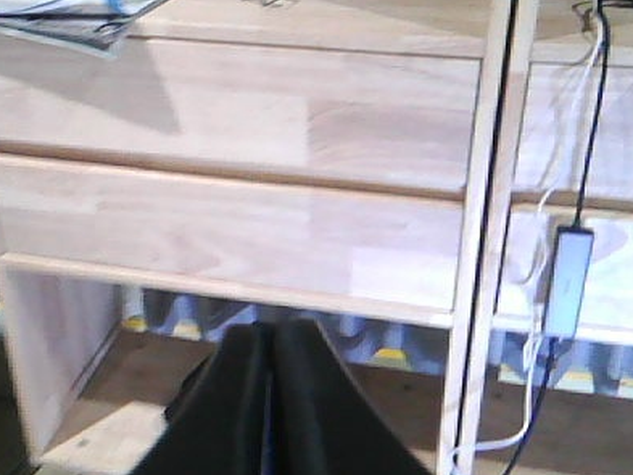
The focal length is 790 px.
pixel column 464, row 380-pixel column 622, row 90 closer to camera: pixel column 622, row 90
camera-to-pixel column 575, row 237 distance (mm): 801
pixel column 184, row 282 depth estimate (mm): 959
